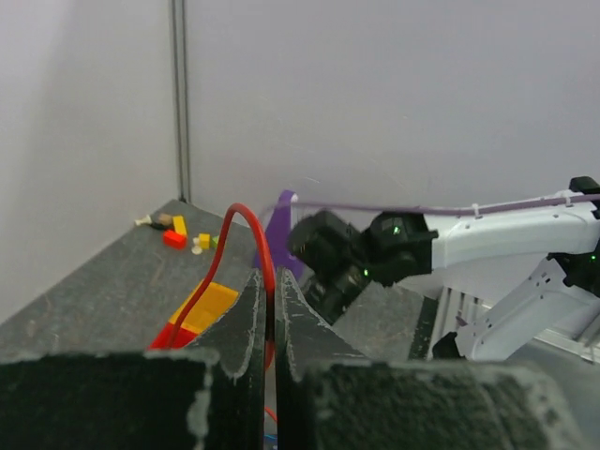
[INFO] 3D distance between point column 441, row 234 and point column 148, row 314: 58.5 centimeters
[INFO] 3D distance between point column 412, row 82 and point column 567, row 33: 24.1 centimeters
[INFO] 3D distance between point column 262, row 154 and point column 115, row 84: 35.6 centimeters
